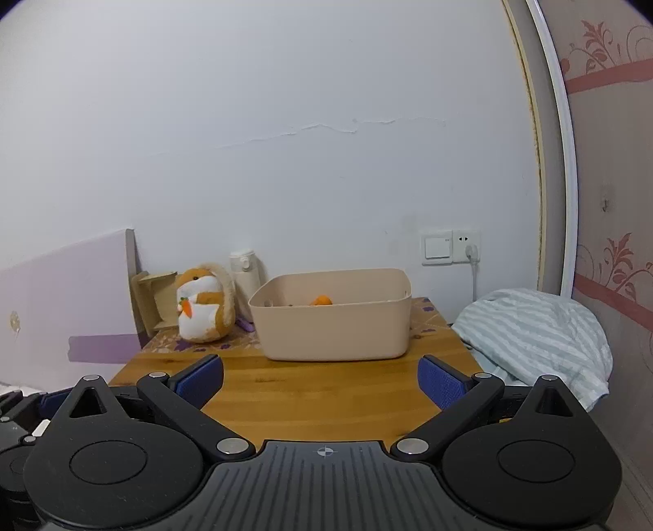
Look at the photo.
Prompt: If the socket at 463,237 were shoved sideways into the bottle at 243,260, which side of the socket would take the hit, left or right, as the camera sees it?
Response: Left.

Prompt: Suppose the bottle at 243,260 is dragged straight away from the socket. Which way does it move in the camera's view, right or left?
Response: Left.

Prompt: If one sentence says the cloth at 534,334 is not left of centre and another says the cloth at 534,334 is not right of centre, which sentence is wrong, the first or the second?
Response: The second.

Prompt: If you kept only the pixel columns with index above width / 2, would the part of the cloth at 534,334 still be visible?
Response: Yes.

